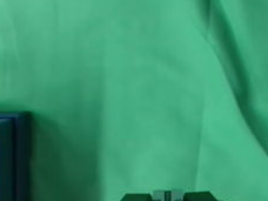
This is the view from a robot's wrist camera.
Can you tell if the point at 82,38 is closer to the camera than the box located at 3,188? No
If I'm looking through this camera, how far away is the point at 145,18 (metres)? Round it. 0.42
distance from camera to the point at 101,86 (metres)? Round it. 0.43
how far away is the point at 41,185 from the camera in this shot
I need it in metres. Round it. 0.44
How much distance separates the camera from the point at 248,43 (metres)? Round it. 0.42
